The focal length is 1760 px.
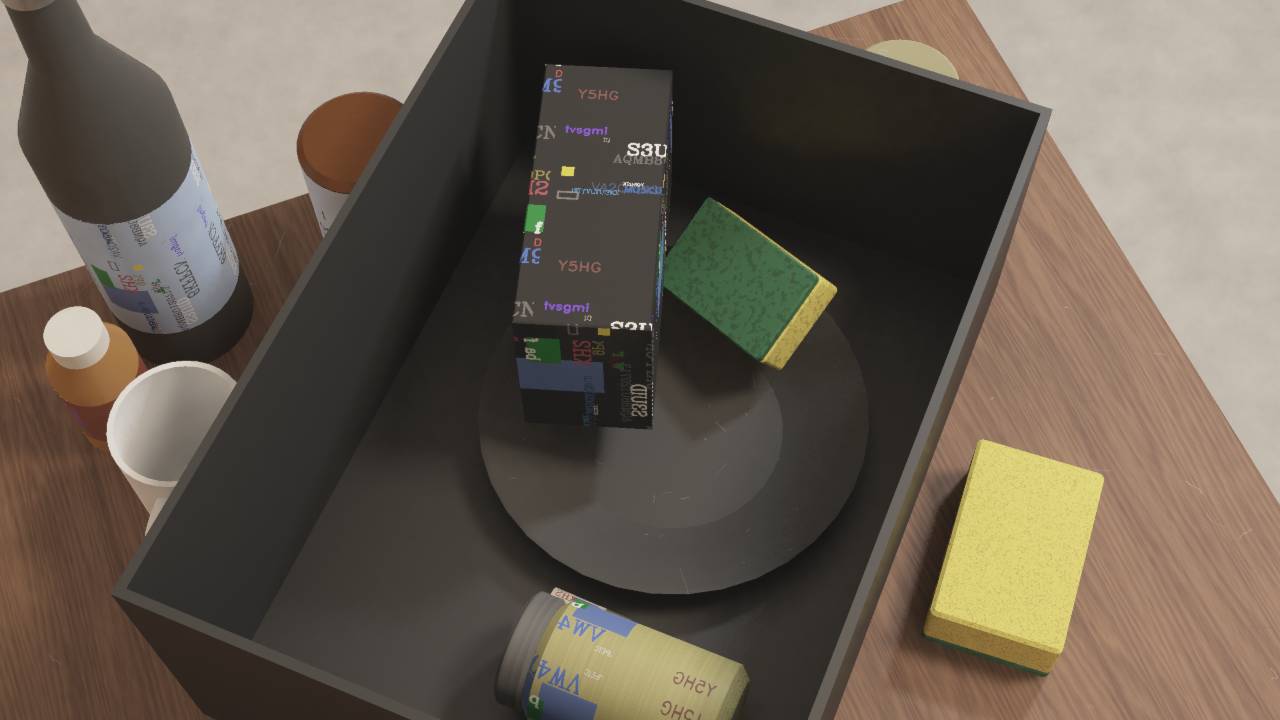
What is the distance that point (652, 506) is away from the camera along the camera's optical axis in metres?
0.947

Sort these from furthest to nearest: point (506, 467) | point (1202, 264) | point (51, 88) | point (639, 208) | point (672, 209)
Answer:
1. point (1202, 264)
2. point (672, 209)
3. point (506, 467)
4. point (639, 208)
5. point (51, 88)

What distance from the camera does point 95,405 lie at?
92.5 cm

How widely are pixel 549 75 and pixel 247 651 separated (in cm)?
34.9

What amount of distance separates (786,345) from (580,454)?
128 mm

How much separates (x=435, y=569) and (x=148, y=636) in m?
0.181

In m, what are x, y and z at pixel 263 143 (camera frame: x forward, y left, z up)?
(2.219, 0.476, 0.274)

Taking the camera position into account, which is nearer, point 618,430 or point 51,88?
point 51,88

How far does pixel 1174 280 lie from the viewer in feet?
6.894

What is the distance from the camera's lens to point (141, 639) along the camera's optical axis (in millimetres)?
923

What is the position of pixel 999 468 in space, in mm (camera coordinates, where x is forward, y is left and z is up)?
(919, -188, -57)

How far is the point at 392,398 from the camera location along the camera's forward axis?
38.80 inches

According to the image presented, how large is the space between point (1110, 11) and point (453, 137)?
5.141 ft

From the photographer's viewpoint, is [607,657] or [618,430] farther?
[618,430]

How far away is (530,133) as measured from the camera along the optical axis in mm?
1072

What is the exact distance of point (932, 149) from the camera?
36.47 inches

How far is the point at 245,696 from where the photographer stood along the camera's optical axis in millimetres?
822

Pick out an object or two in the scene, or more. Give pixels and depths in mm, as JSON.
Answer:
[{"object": "plate", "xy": [699, 467], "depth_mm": 958}, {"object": "sponge", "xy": [1014, 558], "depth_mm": 895}]
